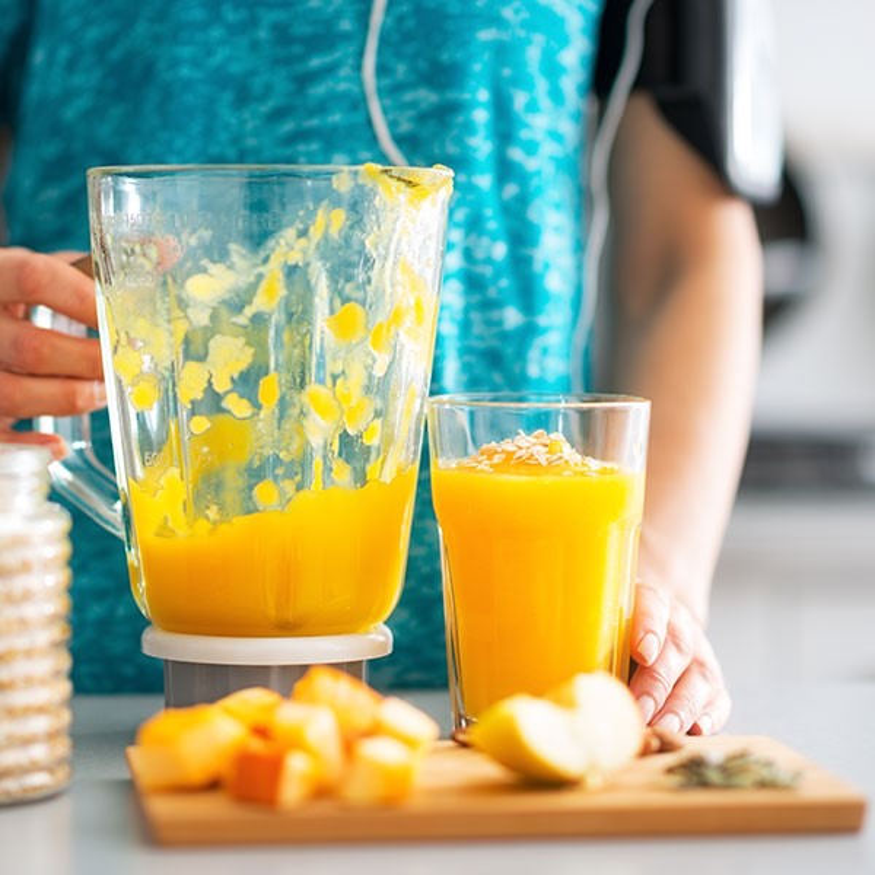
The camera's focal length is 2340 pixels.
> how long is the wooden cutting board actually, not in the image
Approximately 27.3 centimeters.
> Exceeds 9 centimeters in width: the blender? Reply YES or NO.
YES.
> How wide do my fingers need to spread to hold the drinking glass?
Approximately 8.7 centimeters.
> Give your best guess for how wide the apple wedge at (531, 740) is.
Approximately 3.0 centimeters.
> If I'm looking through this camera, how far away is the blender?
Approximately 101.0 centimeters.
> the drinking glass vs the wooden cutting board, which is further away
The drinking glass.
